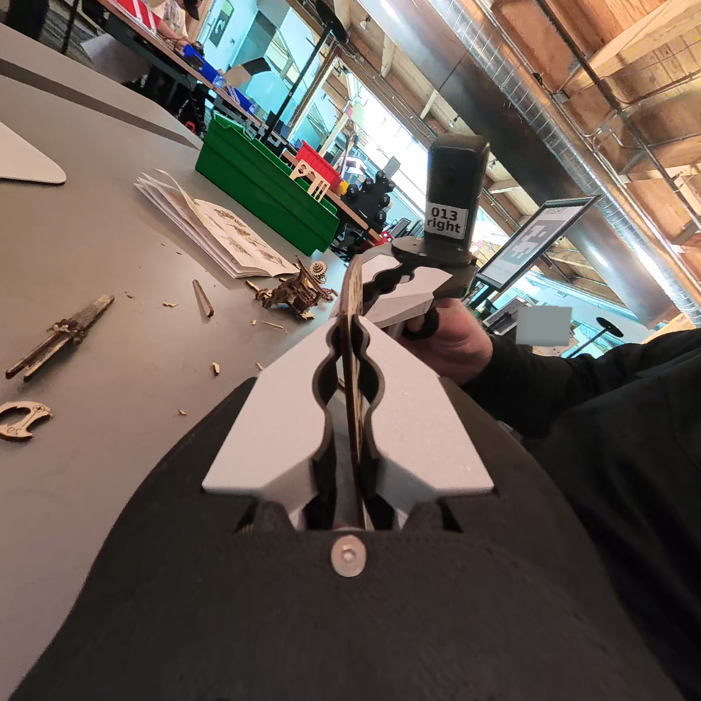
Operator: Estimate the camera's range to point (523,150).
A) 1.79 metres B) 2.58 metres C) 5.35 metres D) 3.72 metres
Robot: D
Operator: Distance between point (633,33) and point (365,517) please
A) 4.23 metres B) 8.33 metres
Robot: A
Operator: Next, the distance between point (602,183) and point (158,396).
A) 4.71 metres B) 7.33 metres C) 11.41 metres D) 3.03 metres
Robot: A
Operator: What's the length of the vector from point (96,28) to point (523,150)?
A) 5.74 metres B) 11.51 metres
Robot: A
